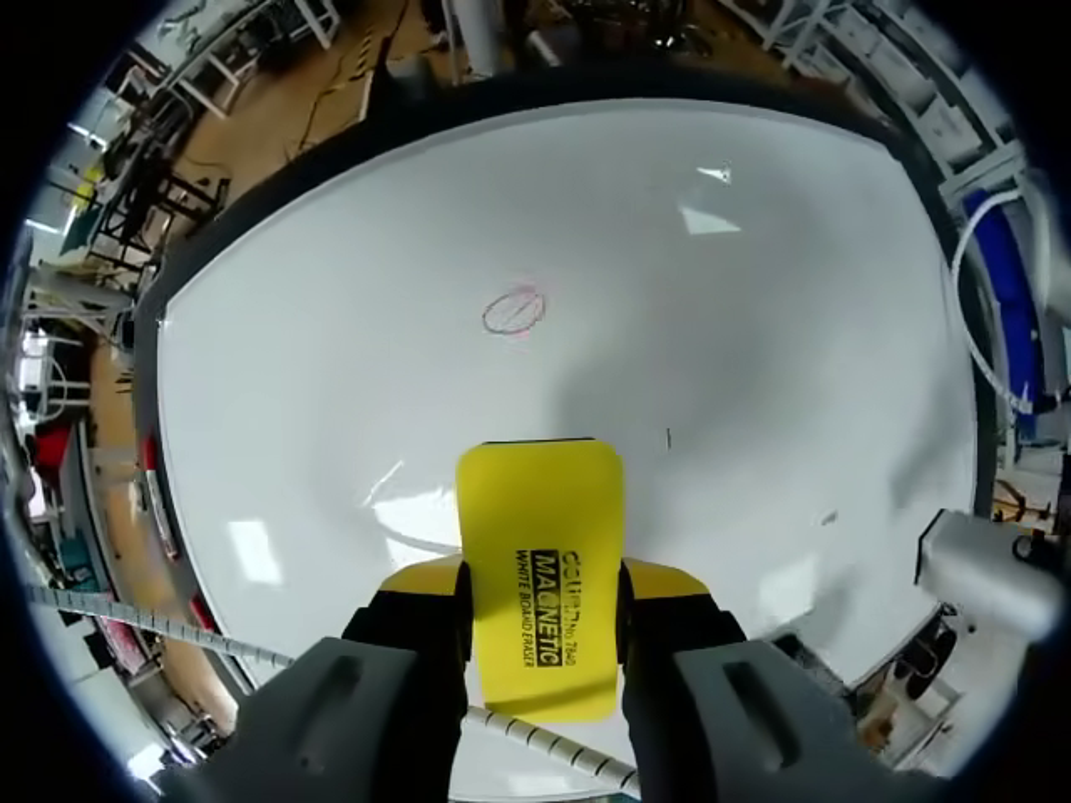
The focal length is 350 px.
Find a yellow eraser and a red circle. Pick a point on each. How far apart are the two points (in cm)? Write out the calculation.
Yellow eraser: at (539, 521), depth: about 9.4 cm
Red circle: at (514, 311), depth: about 18.5 cm
Offset in the image plane: about 8.4 cm
Depth offset = 18.5 - 9.4 = 9.1 cm
Straight-line distance = sqrt(offset in the image plane^2 + depth offset^2) = sqrt(8.4^2 + 9.1^2) = 12.4 cm
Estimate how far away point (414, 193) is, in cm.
18.8
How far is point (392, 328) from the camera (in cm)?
18.7
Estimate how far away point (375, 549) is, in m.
0.187
